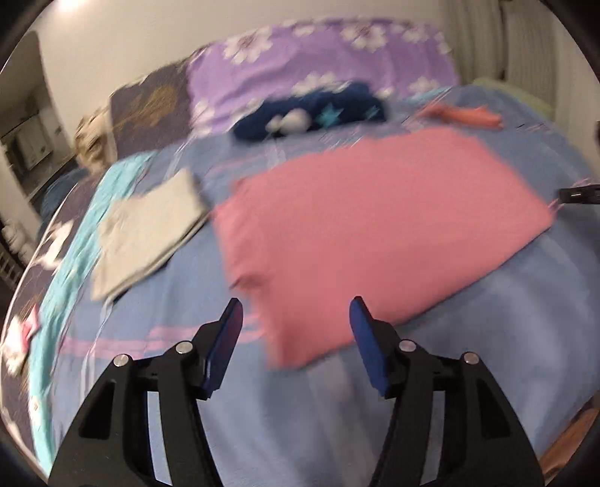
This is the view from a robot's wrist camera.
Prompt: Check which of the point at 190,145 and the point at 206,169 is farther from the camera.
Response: The point at 190,145

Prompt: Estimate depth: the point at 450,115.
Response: 14.6 inches

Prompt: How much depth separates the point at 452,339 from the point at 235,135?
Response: 13.7 inches

